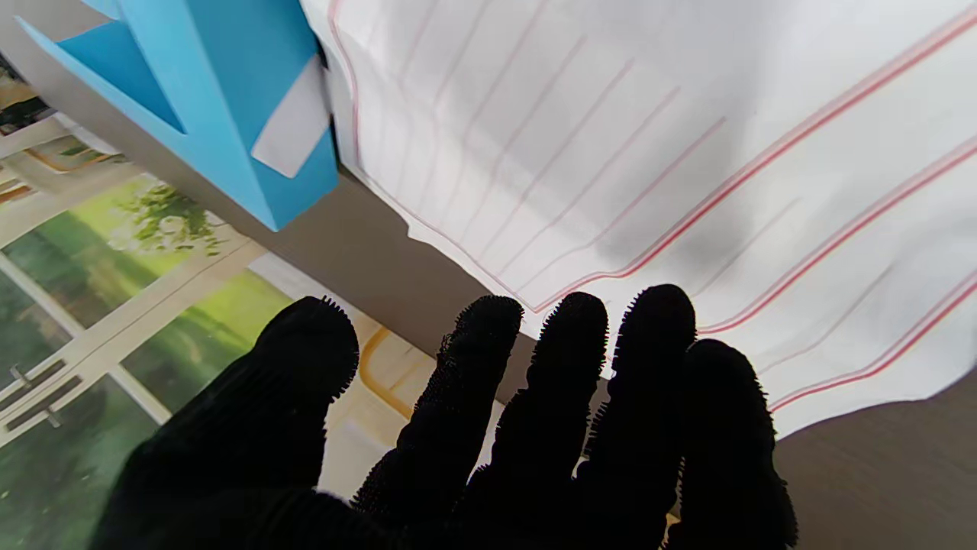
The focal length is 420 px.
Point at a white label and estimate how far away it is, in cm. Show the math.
Location: (293, 121)
Edges: (268, 167), (322, 87)
Apparent size = √((322 - 268)² + (167 - 87)²) = 97 px
True size ≈ 5.1 cm
Distance = focal length · true size / apparent size = 420 · 5.1 / 97 = 22.1 cm
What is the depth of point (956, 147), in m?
0.096
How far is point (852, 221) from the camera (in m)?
0.118
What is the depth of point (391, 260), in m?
0.329
